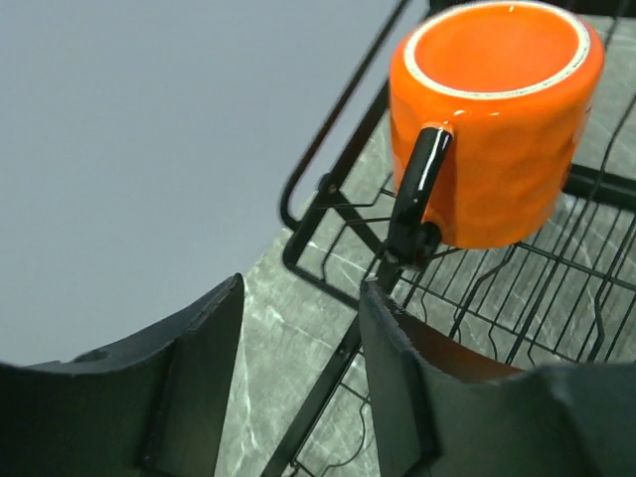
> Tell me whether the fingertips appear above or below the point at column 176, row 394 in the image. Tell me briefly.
In the image, the fingertips are above the point at column 176, row 394.
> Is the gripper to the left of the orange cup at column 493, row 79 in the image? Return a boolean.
True
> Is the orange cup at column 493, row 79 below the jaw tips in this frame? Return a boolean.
False.
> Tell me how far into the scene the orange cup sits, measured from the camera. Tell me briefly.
Roughly 14.9 centimeters from the viewpoint.
